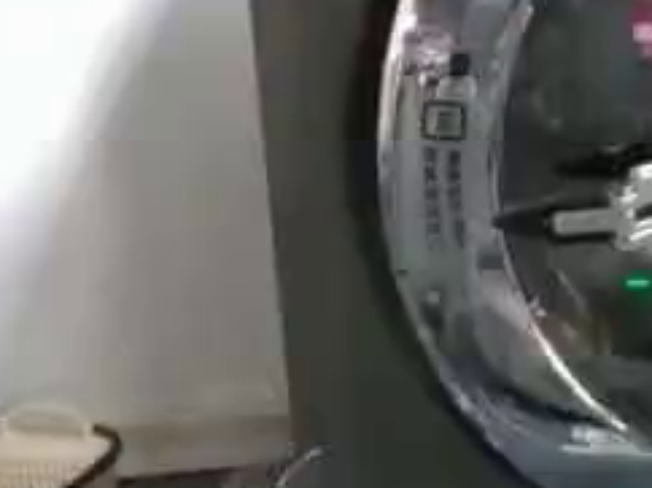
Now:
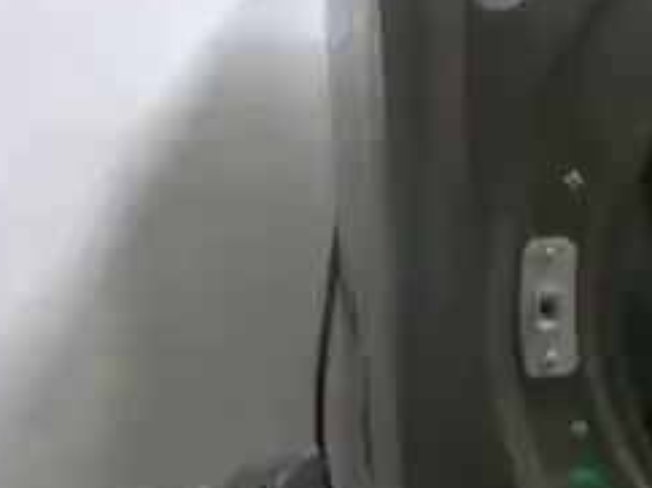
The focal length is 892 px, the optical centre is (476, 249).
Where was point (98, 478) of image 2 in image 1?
[98, 344]
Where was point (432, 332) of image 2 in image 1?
[298, 184]
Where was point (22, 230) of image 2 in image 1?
[14, 109]
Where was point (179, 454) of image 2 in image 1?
[171, 323]
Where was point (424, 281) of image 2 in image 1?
[288, 135]
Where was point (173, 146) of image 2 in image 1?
[153, 26]
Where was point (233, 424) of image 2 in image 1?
[221, 296]
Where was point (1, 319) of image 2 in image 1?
out of view
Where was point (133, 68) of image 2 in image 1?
out of view
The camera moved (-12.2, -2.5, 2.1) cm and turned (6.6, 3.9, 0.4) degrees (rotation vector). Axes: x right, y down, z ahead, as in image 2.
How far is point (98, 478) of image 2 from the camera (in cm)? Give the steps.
Match in image 1: (98, 344)
Lens distortion: small
Corrected for the turn = (98, 344) rotated by (-6.6, -3.9, -0.4) degrees = (17, 458)
Shift in x = 17 - 98 = -81 px
Pixels from centre = 17 - 476 = -459 px
Depth = (focal length * move right - pixels from centre * move ahead) / shift = (892 * (-12.2) - (-459) * 2.1) / (-81) = (-10882.4 - (-963.9)) / (-81) = -9918.5 / (-81) = 122.5 cm
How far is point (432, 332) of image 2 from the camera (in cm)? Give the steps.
Match in image 1: (298, 184)
Lens distortion: small
Corrected for the turn = (298, 184) rotated by (-6.6, -3.9, -0.4) degrees = (234, 288)
Shift in x = 234 - 432 = -198 px
Pixels from centre = 234 - 476 = -242 px
Depth = (focal length * move right - pixels from centre * move ahead) / shift = (892 * (-12.2) - (-242) * 2.1) / (-198) = (-10882.4 - (-508.2)) / (-198) = -10374.2 / (-198) = 52.4 cm
